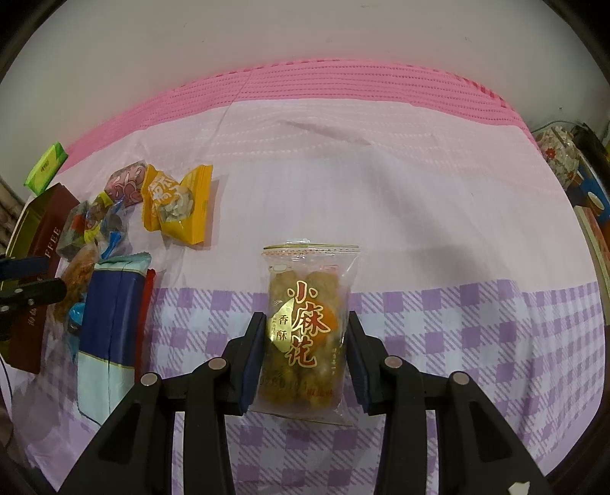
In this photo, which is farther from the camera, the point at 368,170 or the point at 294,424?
the point at 368,170

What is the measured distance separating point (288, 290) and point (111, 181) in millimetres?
202

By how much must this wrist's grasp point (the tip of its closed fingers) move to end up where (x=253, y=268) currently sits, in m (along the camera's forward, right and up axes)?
(0.010, -0.032, 0.029)

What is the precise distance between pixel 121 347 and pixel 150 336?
0.026 meters

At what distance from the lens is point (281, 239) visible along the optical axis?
14.7 cm

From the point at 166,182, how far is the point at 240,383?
145 millimetres

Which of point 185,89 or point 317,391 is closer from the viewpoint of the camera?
point 317,391

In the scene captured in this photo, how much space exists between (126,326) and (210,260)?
7.1 centimetres

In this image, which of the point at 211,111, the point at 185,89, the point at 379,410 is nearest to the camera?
the point at 379,410

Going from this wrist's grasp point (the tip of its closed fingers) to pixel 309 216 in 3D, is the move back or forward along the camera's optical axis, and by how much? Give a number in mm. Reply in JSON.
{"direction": "forward", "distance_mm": 25}

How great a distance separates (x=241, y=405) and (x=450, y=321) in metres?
0.121

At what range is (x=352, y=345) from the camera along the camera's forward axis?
8.8cm

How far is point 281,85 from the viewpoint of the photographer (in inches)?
10.48

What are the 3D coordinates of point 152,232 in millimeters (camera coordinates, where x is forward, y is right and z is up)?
(158, -123, 20)

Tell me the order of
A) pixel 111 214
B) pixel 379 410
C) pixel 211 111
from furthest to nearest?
1. pixel 211 111
2. pixel 111 214
3. pixel 379 410

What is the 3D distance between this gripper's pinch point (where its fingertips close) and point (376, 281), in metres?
0.046

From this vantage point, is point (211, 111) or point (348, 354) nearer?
point (348, 354)

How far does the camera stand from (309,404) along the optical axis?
0.085 m

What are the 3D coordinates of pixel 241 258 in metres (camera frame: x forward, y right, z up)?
(0.143, -0.040, -0.001)

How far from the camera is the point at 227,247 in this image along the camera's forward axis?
14.7 cm

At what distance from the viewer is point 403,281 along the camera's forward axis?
13.0cm

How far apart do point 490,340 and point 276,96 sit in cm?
33.3

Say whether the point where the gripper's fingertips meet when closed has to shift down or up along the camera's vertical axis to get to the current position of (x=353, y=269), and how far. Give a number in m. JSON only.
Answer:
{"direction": "up", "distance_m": 0.030}

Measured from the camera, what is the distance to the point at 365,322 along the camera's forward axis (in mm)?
122

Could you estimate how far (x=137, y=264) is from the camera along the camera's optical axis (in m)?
0.121

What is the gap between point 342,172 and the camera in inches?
6.73

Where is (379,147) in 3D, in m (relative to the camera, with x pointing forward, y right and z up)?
(0.184, 0.066, 0.097)
